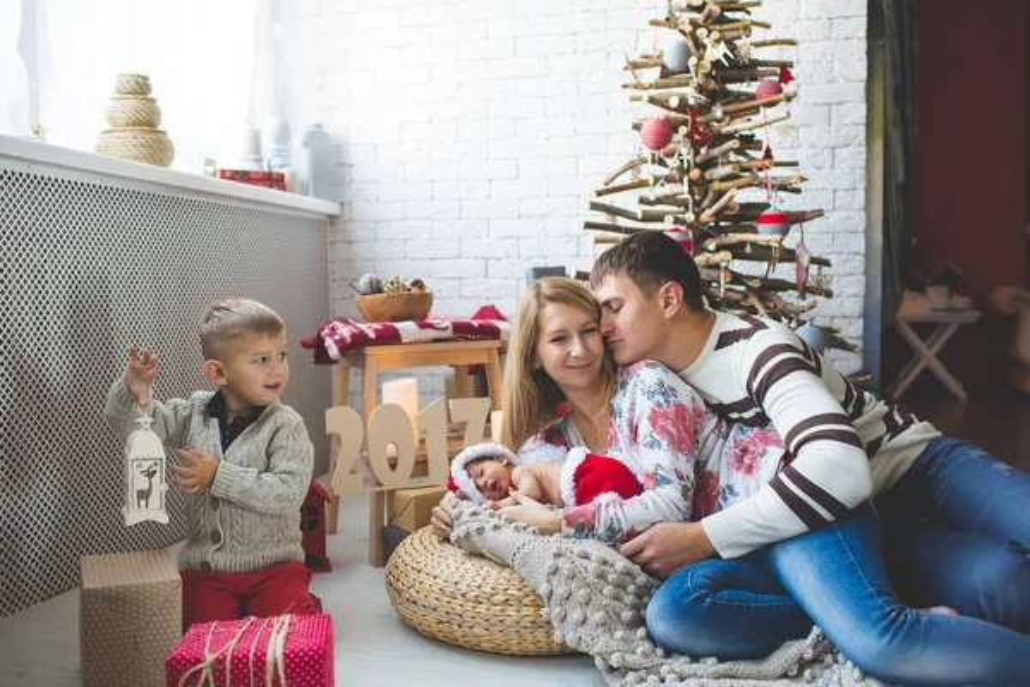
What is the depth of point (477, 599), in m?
1.96
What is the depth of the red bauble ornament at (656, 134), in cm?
277.7
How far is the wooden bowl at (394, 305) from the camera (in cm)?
303.3
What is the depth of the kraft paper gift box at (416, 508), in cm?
255.7
